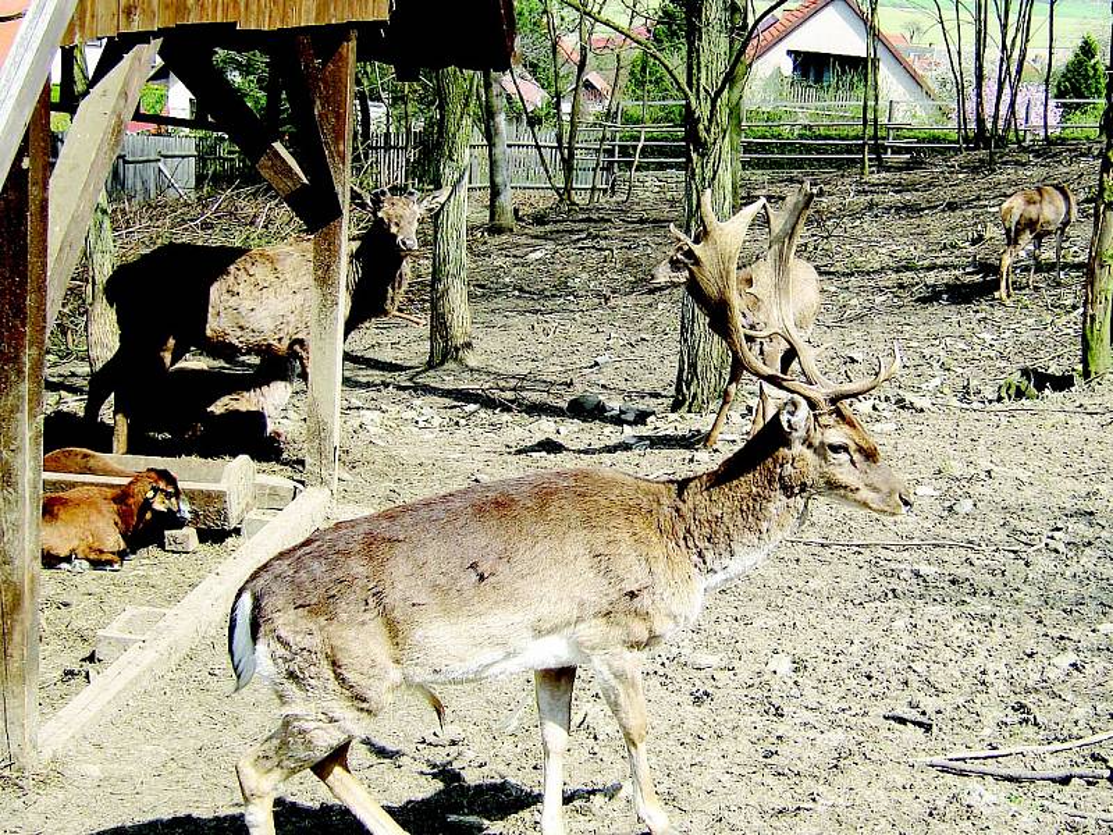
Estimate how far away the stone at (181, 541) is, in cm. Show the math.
Edges: (163, 539), (198, 539)
Real size ≈ 23.0 cm
Size in pixels = 198 - 163 = 35 px
Focal length ≈ 1410 px
Depth = focal length · real size / size in pixels = 1410 · 23.0 / 35 = 926.6 cm
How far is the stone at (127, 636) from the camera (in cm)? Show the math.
Edges: (94, 662), (163, 608)
Real size ≈ 45.2 cm
Size in pixels = √((163 - 94)² + (662 - 608)²) = 88 px
Depth = focal length · real size / size in pixels = 1410 · 45.2 / 88 = 724.2 cm
